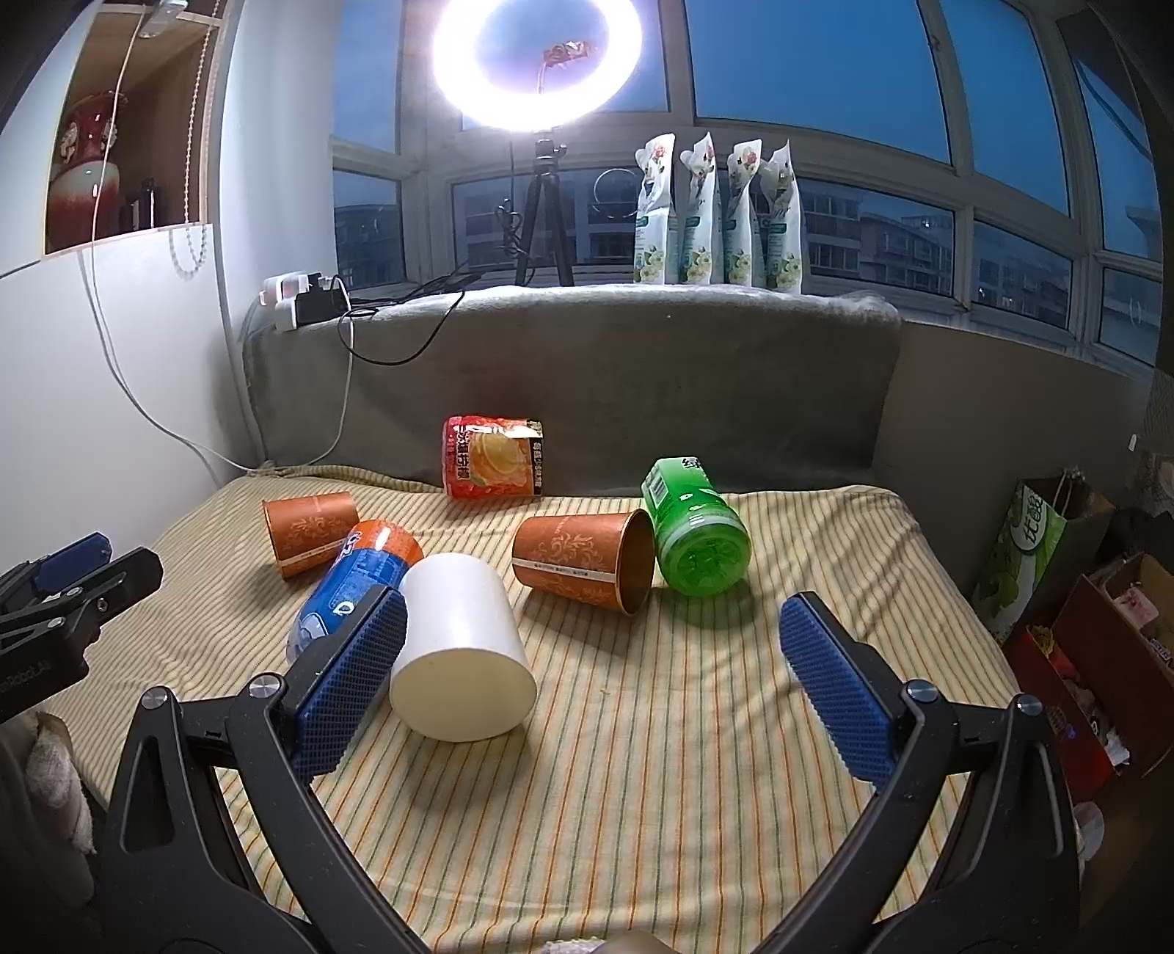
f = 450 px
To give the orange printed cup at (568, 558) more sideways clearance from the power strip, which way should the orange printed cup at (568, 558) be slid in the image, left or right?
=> right
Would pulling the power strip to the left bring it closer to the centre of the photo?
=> no
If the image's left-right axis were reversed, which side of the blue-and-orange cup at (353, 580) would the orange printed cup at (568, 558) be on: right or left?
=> left
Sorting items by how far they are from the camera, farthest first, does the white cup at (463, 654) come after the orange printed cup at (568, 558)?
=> yes
